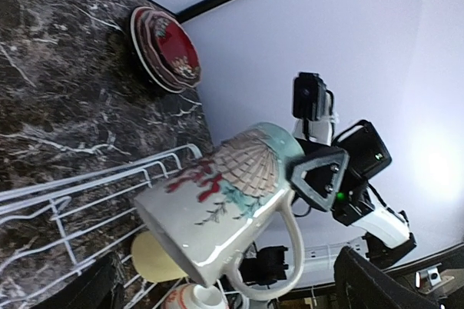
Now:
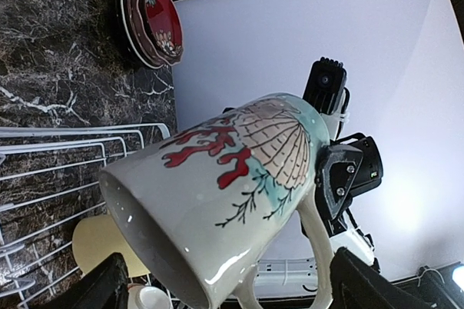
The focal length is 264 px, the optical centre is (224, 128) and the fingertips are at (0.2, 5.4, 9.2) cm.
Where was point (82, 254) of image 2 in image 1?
[142, 264]
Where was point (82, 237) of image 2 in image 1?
[139, 251]
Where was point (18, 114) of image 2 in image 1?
[70, 160]
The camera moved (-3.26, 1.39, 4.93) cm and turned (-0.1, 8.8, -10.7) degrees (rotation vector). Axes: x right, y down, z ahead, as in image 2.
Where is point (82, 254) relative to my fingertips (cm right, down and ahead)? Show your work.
Same point in image 1: (142, 264)
Lens distortion: too large to triangulate
Depth by eye: about 24.4 cm
Right of the camera: about -15.9 cm
Down from the camera: about 14.3 cm
From the fingertips = (right, down, depth) - fingertips = (-15.9, 14.3, 24.4) - (0.2, 5.4, 9.2) = (-16.1, 8.9, 15.2) cm
Between the fingers? no
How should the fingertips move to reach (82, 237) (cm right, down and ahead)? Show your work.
Same point in image 1: (139, 251)
Lens distortion: too large to triangulate
Depth by eye: about 25.1 cm
Right of the camera: about -16.0 cm
Down from the camera: about 12.4 cm
From the fingertips = (right, down, depth) - fingertips = (-16.0, 12.4, 25.1) - (0.2, 5.4, 9.2) = (-16.2, 7.0, 15.9) cm
Between the fingers? no
